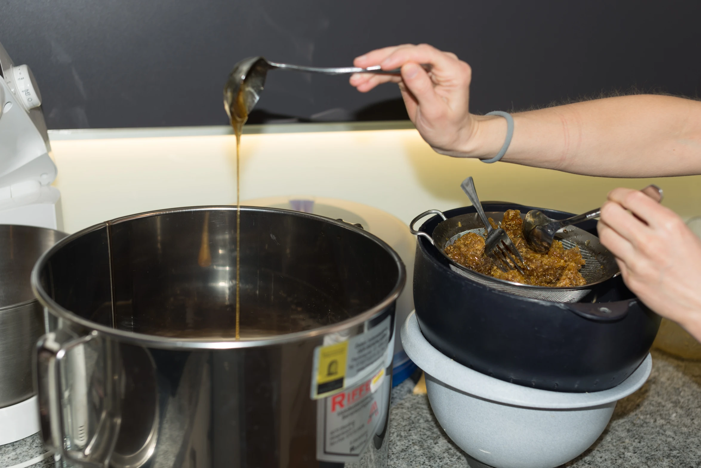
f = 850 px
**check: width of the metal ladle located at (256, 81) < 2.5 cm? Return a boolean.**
False

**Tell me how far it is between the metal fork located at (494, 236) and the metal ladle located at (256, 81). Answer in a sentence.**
As the crow flies, the metal fork located at (494, 236) to the metal ladle located at (256, 81) is 33.0 cm.

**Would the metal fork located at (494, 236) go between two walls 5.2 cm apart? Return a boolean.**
True

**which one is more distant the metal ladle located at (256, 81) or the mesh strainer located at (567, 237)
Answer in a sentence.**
From the camera's viewpoint, the farther of the metal ladle located at (256, 81) and the mesh strainer located at (567, 237) is the mesh strainer.

